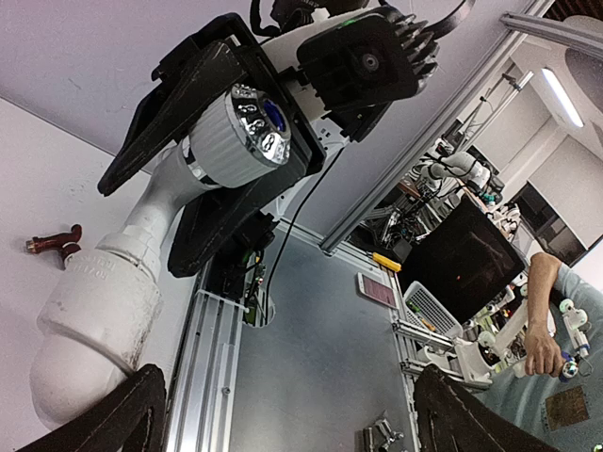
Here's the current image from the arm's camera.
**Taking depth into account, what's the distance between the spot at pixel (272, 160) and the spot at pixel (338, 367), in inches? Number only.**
23.1

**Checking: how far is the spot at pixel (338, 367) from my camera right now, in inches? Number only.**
23.5

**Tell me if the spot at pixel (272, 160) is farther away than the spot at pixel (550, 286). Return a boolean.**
False

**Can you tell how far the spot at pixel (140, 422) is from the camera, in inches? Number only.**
3.0

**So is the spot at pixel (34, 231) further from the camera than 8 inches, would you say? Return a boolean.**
True

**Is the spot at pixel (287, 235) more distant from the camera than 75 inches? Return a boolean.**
False

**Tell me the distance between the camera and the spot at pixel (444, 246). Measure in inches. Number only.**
59.3

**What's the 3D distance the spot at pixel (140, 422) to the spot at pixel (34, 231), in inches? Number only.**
20.7

